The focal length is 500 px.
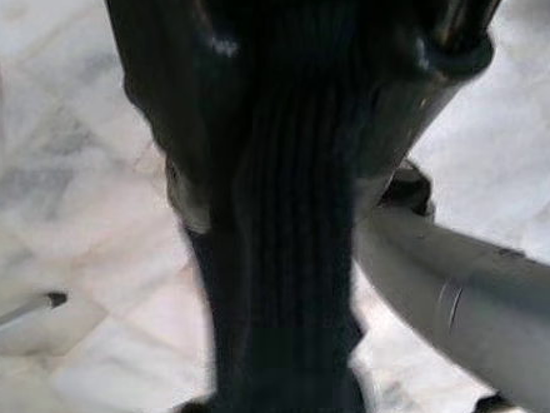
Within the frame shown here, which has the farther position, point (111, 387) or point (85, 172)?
point (111, 387)

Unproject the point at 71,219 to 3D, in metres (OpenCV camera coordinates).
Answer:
(-0.366, 0.023, 0.875)

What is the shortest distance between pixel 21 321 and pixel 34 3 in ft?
1.74

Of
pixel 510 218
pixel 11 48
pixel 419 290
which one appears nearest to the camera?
pixel 419 290

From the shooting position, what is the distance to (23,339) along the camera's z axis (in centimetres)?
96.7

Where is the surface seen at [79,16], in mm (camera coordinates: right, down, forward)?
(-295, -284, 746)

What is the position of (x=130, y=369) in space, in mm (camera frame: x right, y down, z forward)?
(-308, 346, 1022)

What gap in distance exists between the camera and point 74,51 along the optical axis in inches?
30.11

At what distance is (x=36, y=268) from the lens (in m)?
0.91

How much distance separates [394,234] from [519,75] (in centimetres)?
59.7

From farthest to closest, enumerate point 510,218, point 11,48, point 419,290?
1. point 510,218
2. point 11,48
3. point 419,290

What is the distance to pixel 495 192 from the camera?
90.2 centimetres

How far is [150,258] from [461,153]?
0.59 m

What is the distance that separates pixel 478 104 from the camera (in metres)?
0.84

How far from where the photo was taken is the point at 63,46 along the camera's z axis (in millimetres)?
761

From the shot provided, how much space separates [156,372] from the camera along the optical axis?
103.0 cm

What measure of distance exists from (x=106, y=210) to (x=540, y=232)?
0.80m

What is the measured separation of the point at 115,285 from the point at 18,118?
34.6 centimetres

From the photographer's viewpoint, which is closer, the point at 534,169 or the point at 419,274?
the point at 419,274

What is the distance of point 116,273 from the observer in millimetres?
924

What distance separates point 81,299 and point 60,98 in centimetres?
38.7

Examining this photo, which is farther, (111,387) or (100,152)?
(111,387)

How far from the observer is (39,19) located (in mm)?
744
